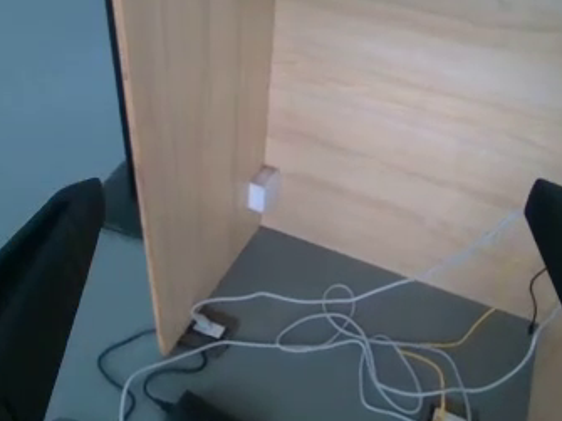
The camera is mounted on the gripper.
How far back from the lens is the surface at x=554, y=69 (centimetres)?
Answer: 97.0 centimetres.
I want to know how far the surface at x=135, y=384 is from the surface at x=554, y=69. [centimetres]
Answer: 100.4 centimetres.
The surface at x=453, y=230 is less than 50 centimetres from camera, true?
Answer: No.
